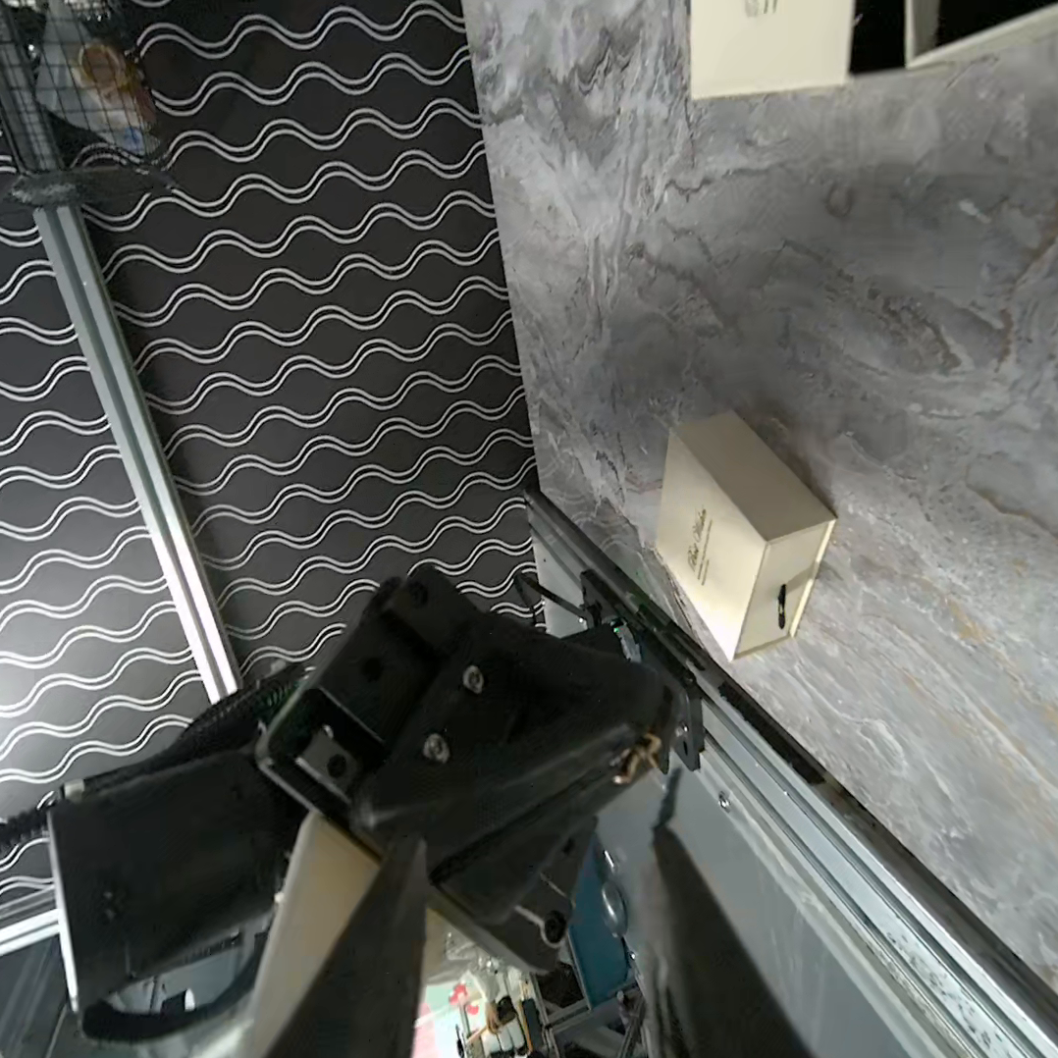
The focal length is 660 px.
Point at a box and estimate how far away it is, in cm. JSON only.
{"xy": [741, 543], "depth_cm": 28.5}
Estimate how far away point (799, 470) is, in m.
0.291
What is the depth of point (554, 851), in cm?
17.5
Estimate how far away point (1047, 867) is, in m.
0.216
